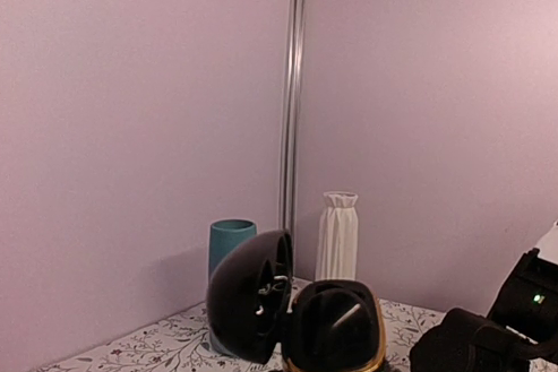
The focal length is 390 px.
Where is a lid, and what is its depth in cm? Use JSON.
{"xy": [249, 290], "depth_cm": 7.7}
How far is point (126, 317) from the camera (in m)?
0.594
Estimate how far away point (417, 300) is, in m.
0.857
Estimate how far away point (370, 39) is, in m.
0.846
